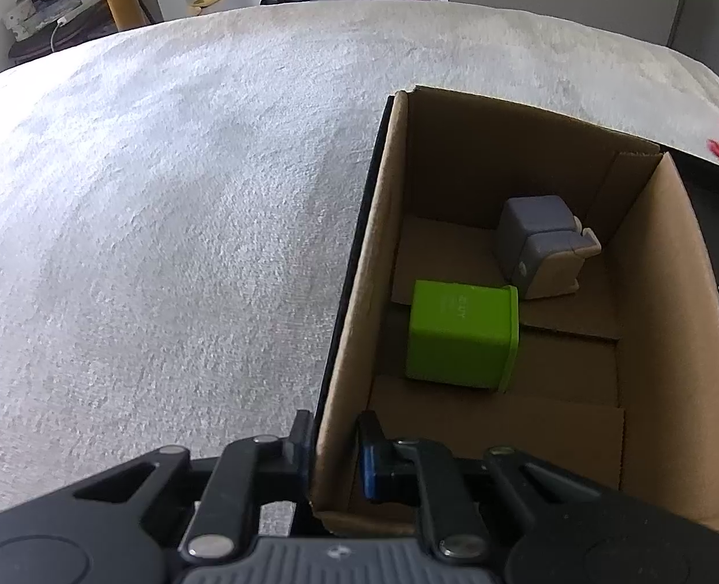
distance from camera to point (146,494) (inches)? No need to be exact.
Looks like 3 in.
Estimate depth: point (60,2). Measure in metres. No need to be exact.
About 0.92 m.
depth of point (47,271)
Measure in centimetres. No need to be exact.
It's about 27 cm away.
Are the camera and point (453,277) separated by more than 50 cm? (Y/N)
N
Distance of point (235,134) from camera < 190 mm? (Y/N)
N
